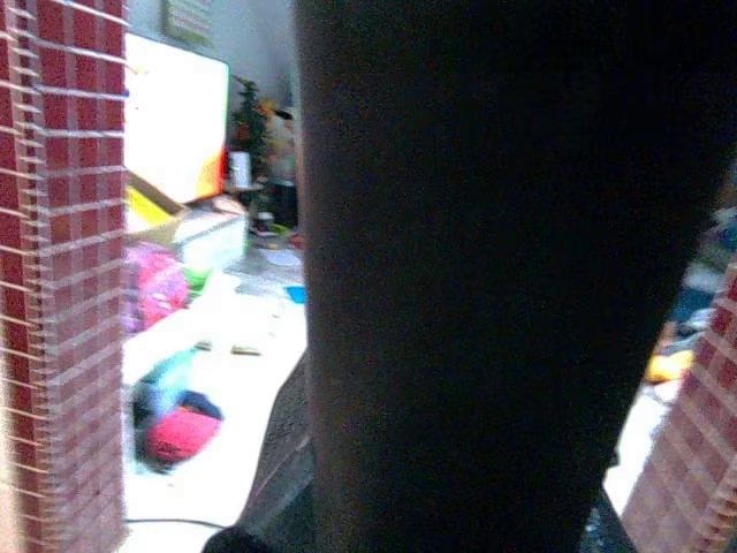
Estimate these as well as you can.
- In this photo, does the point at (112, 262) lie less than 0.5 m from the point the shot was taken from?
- No.
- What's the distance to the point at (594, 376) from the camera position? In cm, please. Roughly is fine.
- Roughly 6 cm from the viewpoint.
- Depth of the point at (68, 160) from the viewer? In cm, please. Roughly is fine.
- The depth is 60 cm.
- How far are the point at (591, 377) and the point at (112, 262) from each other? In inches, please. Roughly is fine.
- Close to 31 in.
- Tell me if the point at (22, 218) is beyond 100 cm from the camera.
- No.
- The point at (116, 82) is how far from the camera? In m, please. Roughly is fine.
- That's 0.65 m.
